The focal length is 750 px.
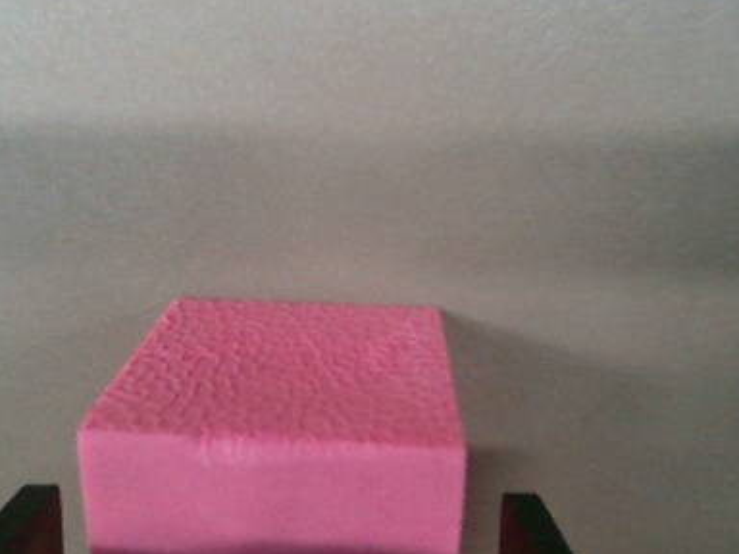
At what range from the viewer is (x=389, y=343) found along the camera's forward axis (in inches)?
5.77

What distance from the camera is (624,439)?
17.5cm

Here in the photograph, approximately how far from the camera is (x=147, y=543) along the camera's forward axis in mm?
116

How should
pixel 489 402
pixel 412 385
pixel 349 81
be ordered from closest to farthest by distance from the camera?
pixel 412 385
pixel 349 81
pixel 489 402

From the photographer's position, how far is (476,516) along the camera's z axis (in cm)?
18.2

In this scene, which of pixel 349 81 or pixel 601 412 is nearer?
pixel 349 81

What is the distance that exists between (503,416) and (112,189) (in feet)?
0.33

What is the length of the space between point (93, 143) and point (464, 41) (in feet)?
0.27

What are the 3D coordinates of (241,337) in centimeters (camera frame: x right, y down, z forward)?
(-2.5, 1.2, 14.6)

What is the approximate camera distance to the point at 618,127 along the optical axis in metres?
0.15

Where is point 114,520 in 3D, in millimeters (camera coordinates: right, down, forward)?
(-40, 38, 115)

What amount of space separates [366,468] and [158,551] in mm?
36

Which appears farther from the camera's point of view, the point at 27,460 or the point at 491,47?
the point at 27,460

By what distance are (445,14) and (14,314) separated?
0.384 feet

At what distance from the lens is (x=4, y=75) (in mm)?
153

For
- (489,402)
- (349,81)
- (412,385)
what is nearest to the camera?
(412,385)

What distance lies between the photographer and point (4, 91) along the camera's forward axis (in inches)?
6.04

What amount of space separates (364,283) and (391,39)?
0.05 meters

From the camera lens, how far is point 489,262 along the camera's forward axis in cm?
16.3

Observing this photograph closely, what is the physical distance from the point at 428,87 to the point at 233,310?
0.204 feet

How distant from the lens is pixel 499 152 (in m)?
0.16

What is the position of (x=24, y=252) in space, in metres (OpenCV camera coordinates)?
(-0.078, -0.005, 0.164)
